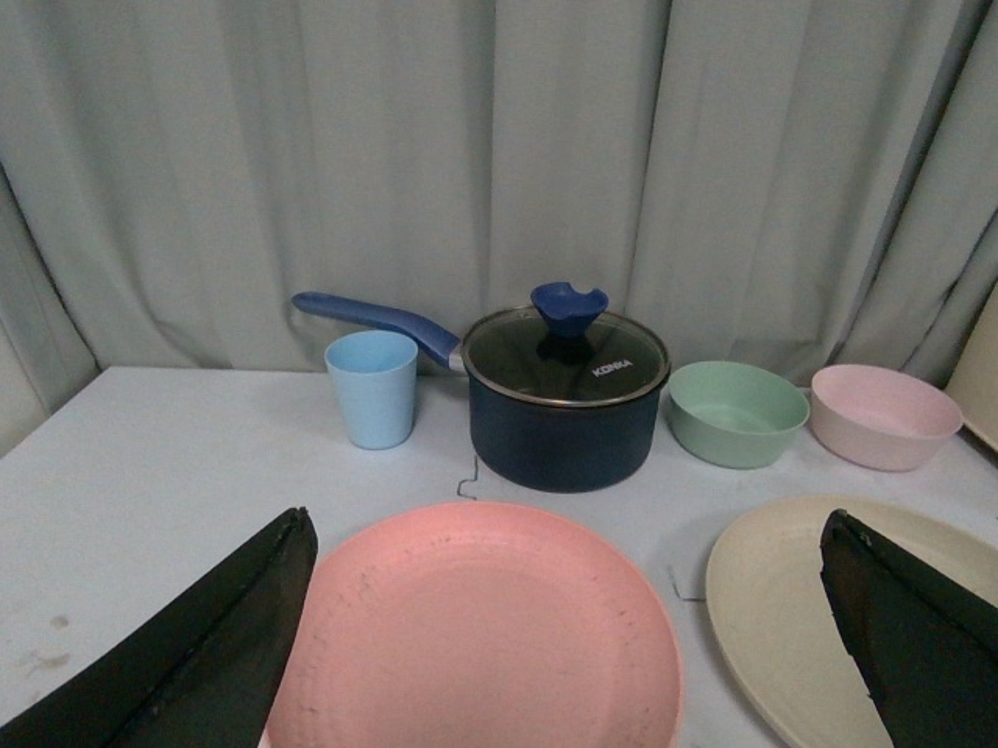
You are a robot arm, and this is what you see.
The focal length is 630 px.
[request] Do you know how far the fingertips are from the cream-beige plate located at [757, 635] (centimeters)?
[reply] 34.0 cm
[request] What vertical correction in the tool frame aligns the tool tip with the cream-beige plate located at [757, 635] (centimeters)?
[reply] down: 25.2 cm
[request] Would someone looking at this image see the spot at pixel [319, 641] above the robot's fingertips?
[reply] no
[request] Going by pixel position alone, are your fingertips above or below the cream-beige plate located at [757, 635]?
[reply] above
